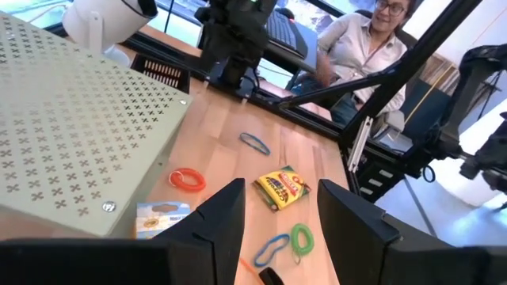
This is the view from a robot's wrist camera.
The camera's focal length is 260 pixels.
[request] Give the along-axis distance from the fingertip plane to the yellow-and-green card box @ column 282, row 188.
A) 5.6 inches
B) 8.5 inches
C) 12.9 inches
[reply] C
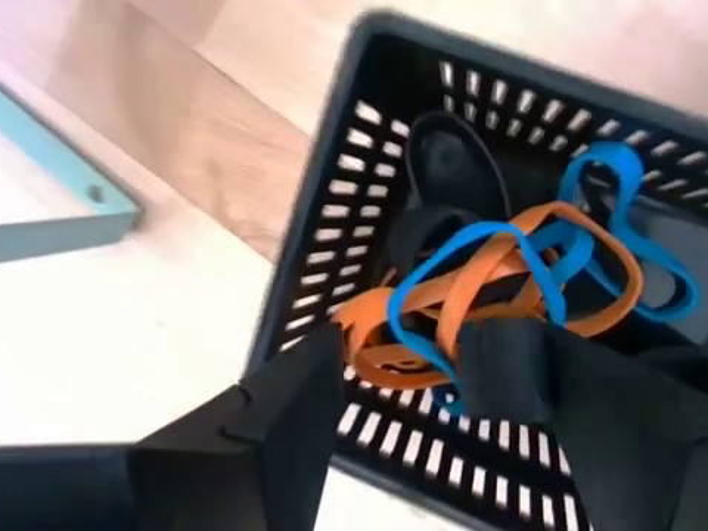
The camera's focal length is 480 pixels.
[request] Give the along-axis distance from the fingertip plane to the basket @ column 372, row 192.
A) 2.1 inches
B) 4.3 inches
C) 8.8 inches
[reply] A
